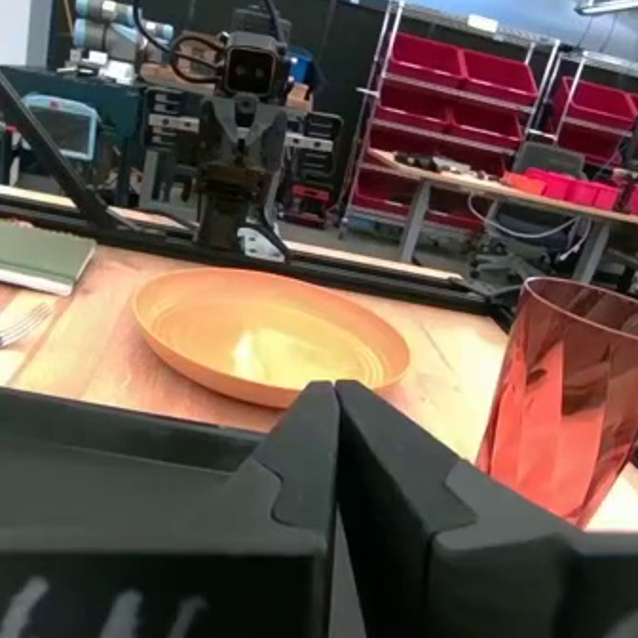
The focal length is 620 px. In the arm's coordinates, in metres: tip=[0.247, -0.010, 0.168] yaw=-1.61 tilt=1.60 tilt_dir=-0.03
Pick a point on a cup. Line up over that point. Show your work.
Cup: pixel (599, 354)
Spot straight below the gripper: below the image
Gap right in the image ≈ 0.157 m
Gap up in the image ≈ 0.171 m
Image right, in the arm's axes = (cos(yaw), sin(yaw)) = (cos(-1.61), sin(-1.61)) = (-0.039, -0.999)
Image up, in the arm's axes = (-sin(yaw), cos(yaw)) = (0.999, -0.039)
Move = gap right × image right + gap up × image up = 0.157 × (-0.039, -0.999) + 0.171 × (0.999, -0.039) = (0.165, -0.164) m
New position = tip + move = (0.247, -0.010) + (0.165, -0.164) = (0.412, -0.174) m
Length of the move = √(0.165² + (-0.164)²) = 0.233 m
Lined up already (within 0.02 m)? 0.233 ≥ 0.02, so no
